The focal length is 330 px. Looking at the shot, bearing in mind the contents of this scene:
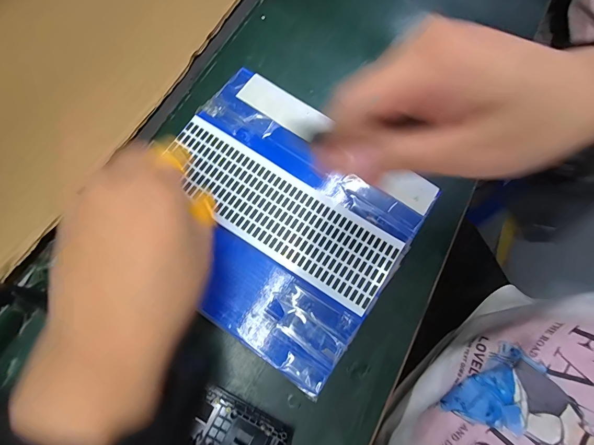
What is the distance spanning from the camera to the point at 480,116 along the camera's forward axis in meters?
0.119

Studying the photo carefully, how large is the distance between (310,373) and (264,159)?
168 millimetres

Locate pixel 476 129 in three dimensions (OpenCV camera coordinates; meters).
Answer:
(0.067, -0.035, 0.121)

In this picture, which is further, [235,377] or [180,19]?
[180,19]

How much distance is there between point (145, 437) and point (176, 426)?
1.9 cm

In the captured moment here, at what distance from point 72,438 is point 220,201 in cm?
17.2

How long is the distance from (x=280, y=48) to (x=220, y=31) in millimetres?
59

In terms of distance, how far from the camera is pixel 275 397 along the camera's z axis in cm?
23.5

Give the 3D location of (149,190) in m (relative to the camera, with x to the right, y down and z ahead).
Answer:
(-0.069, -0.015, 0.153)

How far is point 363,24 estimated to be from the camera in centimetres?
34.1

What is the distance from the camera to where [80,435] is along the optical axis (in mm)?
115

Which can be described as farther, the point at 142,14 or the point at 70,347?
the point at 142,14

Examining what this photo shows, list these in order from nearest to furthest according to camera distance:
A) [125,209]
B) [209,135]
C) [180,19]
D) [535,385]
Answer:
[125,209]
[535,385]
[209,135]
[180,19]

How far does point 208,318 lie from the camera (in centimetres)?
24.0

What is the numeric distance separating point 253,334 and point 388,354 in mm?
103

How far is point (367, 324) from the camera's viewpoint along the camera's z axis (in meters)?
0.251

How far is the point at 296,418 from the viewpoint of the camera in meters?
0.231

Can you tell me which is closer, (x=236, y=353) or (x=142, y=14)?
(x=236, y=353)

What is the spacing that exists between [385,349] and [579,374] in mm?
113

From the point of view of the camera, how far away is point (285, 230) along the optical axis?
254 mm

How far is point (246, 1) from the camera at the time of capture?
32.3 cm

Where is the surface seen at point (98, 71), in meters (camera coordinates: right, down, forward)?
(-0.190, -0.144, 0.311)

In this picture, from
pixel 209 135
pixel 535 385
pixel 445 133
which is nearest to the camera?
pixel 445 133
